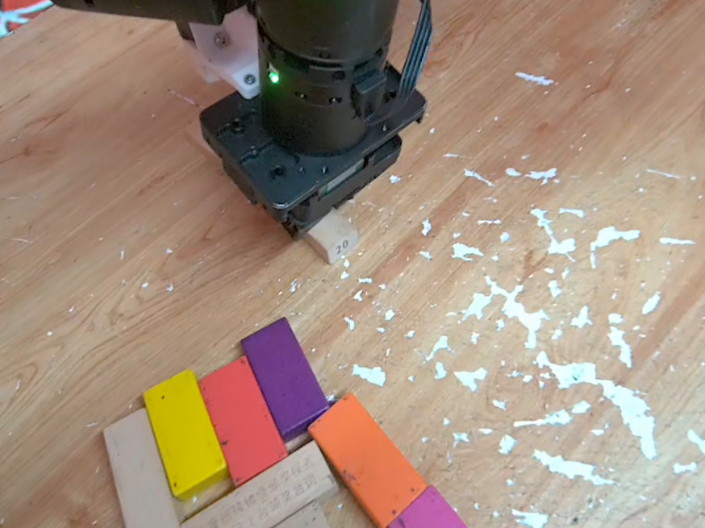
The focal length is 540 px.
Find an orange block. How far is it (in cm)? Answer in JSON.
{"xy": [382, 480], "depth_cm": 26.5}
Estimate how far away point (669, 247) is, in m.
0.328
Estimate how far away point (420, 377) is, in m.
0.303
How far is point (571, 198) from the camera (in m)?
0.352
